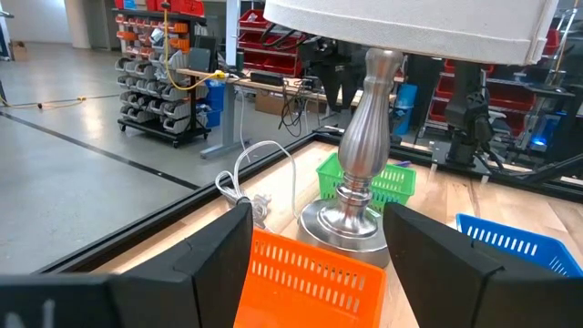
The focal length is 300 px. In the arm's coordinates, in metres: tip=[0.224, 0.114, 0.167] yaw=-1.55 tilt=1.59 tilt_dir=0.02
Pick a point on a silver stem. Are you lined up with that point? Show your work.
Silver stem: at (364, 173)
Going straight down, the gripper lands: below the picture
Gap right in the picture ≈ 0.078 m
Gap up in the picture ≈ 0.222 m
Picture right, in the arm's axes = (cos(yaw), sin(yaw)) = (cos(-1.55), sin(-1.55)) = (0.021, -1.000)
Picture up, in the arm's axes = (-sin(yaw), cos(yaw)) = (1.000, 0.021)
Move = gap right × picture right + gap up × picture up = 0.078 × (0.021, -1.000) + 0.222 × (1.000, 0.021) = (0.224, -0.073) m
Target = tip + move = (0.224, 0.114) + (0.224, -0.073) = (0.448, 0.041) m
Distance to move = √(0.224² + (-0.073)²) = 0.236 m
Lined up (within 0.02 m)? 0.236 ≥ 0.02, so no
